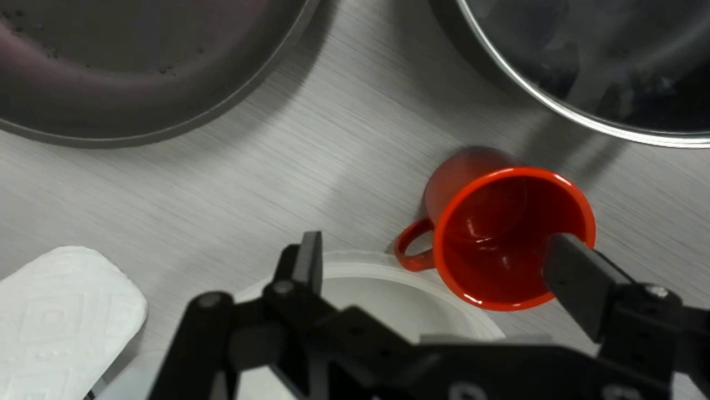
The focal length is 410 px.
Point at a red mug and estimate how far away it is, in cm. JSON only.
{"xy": [501, 203], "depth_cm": 29.6}
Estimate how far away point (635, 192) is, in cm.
30.0
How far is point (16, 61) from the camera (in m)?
0.279
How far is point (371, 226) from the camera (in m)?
0.321
